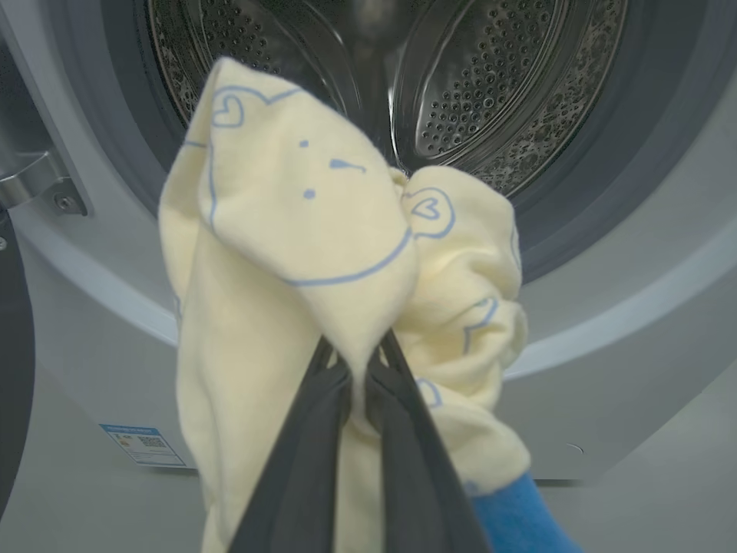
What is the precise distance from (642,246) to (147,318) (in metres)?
0.341

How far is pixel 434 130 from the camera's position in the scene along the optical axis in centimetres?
53.5

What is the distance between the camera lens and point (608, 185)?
0.221m

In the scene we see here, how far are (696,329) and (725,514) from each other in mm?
373

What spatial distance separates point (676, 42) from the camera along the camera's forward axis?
0.176m

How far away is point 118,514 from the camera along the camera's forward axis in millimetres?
443

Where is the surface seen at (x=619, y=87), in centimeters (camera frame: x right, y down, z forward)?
(14.2, -10.6, 21.1)

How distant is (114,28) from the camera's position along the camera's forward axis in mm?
171

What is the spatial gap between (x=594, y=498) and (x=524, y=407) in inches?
9.34

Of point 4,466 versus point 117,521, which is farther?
point 117,521

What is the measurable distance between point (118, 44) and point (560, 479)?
61.5cm

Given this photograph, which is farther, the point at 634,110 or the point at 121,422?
the point at 121,422

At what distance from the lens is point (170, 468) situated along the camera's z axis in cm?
48.3

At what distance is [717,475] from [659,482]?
89 mm

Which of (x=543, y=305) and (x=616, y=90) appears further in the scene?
(x=543, y=305)

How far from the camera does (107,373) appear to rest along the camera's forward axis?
302mm

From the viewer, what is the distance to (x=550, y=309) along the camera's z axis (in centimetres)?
29.1

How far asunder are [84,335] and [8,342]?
0.233 ft

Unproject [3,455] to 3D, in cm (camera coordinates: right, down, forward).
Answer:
(-20.9, 10.3, 20.5)

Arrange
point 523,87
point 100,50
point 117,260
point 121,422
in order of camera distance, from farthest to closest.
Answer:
point 523,87 → point 121,422 → point 117,260 → point 100,50

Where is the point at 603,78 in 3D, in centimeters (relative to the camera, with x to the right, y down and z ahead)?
(13.7, -11.5, 21.7)

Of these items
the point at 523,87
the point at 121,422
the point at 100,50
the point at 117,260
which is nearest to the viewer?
the point at 100,50

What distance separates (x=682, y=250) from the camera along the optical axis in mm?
248
